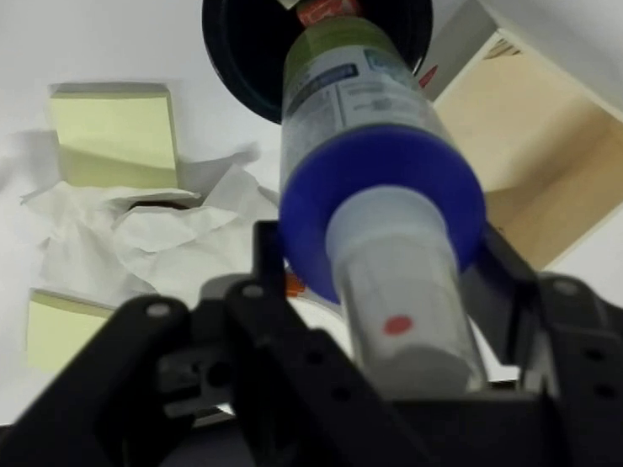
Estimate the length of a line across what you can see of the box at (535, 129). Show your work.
Real span ≈ 14.7 cm
Edges: (445, 27), (611, 216)
Span in the image = √((611 − 445)² + (216 − 27)²) = 252 px
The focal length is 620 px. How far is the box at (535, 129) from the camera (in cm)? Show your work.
Depth = focal length × real span / span in the image = 620 × 14.7 / 252 = 36.2 cm
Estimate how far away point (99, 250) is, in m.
0.462
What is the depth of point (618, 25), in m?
0.362
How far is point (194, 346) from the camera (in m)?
0.116
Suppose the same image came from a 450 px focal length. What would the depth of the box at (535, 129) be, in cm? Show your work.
Depth = focal length × real span / span in the image = 450 × 14.7 / 252 = 26.2 cm
